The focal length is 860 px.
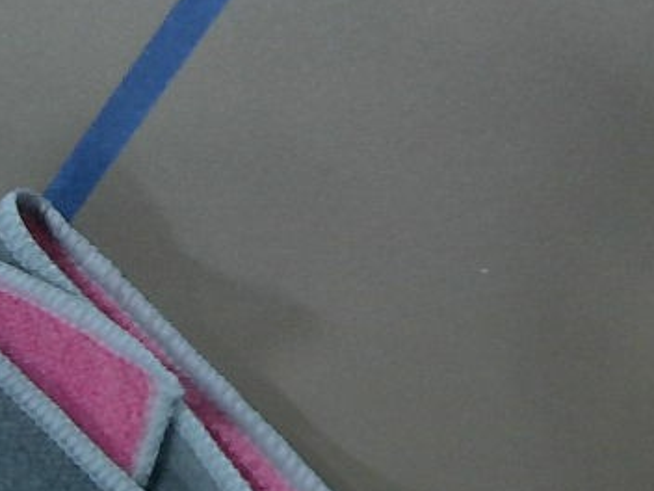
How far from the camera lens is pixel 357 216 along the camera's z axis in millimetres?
193

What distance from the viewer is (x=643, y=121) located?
18.1 cm

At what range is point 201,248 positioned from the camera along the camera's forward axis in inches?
7.91

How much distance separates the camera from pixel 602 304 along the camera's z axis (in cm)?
18.4

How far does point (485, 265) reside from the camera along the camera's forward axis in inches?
7.42

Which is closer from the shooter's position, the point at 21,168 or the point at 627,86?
the point at 627,86

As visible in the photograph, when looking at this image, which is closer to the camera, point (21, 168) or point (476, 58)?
point (476, 58)

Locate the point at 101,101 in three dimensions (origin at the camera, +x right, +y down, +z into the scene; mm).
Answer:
(-55, -35, 204)

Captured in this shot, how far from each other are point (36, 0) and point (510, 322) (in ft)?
0.45

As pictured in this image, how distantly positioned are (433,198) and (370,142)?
1.9cm

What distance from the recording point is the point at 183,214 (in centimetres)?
20.1

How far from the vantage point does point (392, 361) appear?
19.3cm

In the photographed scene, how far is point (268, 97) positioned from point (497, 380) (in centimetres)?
8.1

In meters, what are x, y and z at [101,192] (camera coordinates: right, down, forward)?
(-0.055, -0.013, 0.205)

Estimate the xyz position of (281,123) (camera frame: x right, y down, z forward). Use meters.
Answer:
(-0.010, -0.028, 0.196)

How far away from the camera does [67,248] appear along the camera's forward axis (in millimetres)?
200

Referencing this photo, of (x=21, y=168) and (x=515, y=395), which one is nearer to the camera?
(x=515, y=395)

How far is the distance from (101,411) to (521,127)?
0.11 m

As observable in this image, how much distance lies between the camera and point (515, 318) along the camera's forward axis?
0.19m

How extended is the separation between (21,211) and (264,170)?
0.191 feet

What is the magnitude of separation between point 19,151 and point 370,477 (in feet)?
0.38
